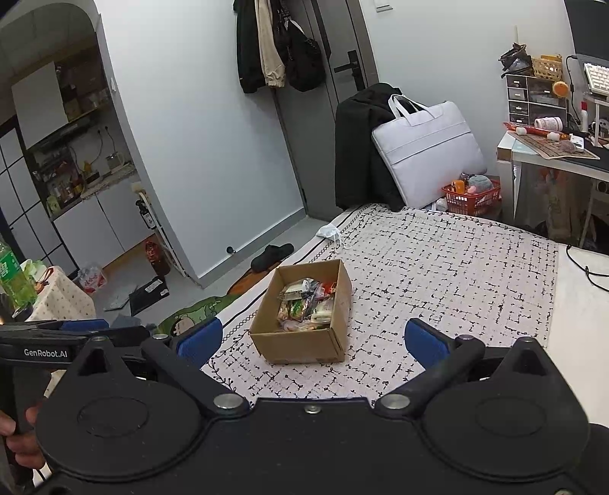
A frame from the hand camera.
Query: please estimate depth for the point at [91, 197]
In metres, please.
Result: Somewhere near 1.91 metres.
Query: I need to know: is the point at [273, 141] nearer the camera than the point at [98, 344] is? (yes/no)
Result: No.
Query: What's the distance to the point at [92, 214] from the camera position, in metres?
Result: The point at [92, 214] sits about 1.95 metres away.
